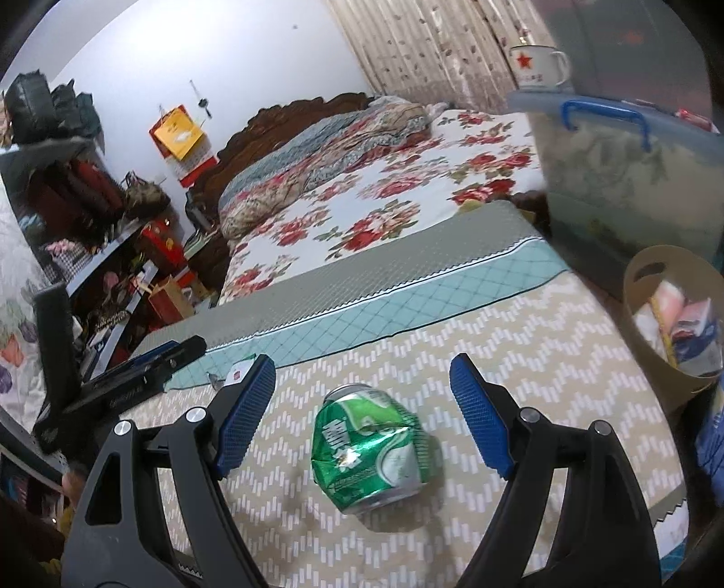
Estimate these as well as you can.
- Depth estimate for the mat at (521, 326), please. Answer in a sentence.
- The depth is 25.8 centimetres.
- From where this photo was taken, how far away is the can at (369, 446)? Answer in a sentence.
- I'd estimate 18.3 centimetres.
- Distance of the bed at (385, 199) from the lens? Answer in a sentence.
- The bed at (385, 199) sits about 85.9 centimetres away.
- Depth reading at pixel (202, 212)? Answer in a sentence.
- It's 200.4 centimetres away.
